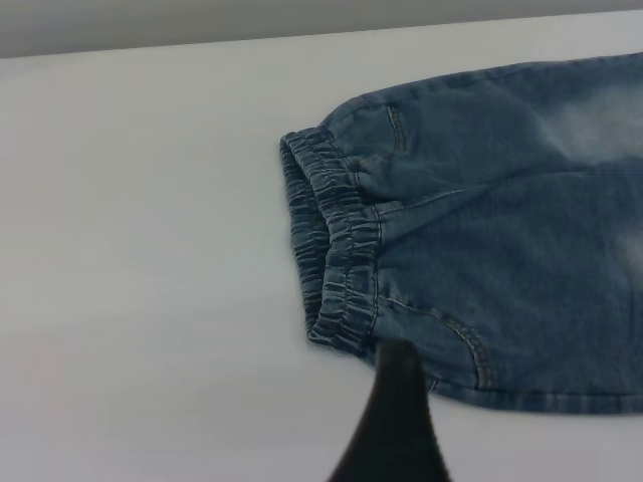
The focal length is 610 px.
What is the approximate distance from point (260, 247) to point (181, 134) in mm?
146

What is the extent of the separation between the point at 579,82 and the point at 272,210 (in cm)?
31.5

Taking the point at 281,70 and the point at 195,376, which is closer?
the point at 195,376

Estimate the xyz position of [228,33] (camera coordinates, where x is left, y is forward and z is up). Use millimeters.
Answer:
(111, 687, 239)

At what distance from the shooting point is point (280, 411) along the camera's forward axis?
0.438m

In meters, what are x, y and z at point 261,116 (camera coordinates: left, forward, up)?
(0.063, 0.583, 0.125)

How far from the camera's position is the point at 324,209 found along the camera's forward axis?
1.692 feet

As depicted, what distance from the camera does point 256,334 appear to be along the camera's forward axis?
472mm

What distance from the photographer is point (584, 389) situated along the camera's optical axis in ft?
1.435

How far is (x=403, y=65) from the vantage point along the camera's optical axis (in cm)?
62.2

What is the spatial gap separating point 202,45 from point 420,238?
32.1 cm

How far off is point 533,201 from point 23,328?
41.0 centimetres

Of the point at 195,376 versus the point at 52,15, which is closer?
the point at 195,376

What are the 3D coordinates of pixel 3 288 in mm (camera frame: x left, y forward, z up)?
(254, 487, -32)

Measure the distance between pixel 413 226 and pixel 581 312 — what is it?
14.2cm

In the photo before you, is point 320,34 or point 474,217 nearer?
point 474,217

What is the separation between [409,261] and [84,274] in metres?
0.260

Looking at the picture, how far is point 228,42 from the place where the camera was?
2.117 feet

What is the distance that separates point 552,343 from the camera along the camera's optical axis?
0.452 meters

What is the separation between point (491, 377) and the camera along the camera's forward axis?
0.442 metres

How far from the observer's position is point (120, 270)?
0.499 metres
